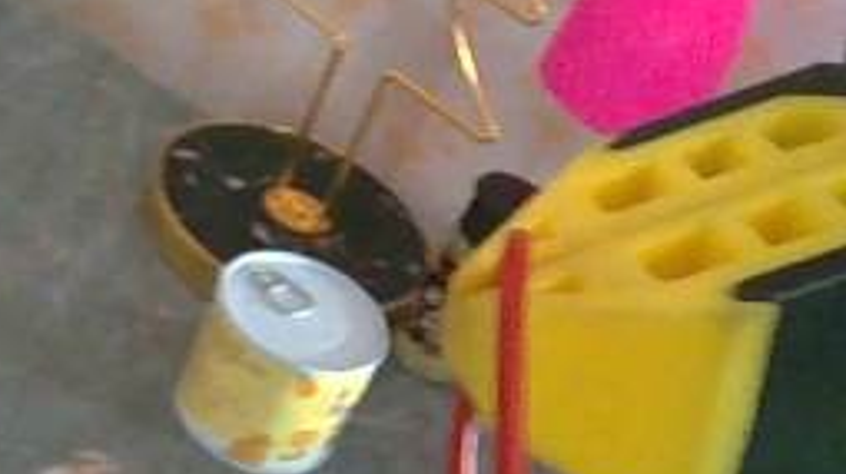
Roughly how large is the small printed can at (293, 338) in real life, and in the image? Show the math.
Real size ~ 9.5 cm
Endpoints: (246, 468), (321, 263)
Apparent size = sqrt((321 - 246)**2 + (468 - 263)**2) = 218 px
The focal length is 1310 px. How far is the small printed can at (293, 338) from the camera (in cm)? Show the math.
Distance = focal length * real size / apparent size = 1310 * 9.5 / 218 = 57.1 cm
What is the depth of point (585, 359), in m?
0.156
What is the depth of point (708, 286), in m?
0.150
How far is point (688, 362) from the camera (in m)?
0.148
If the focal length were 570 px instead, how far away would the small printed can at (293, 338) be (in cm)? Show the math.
Distance = focal length * real size / apparent size = 570 * 9.5 / 218 = 24.8 cm
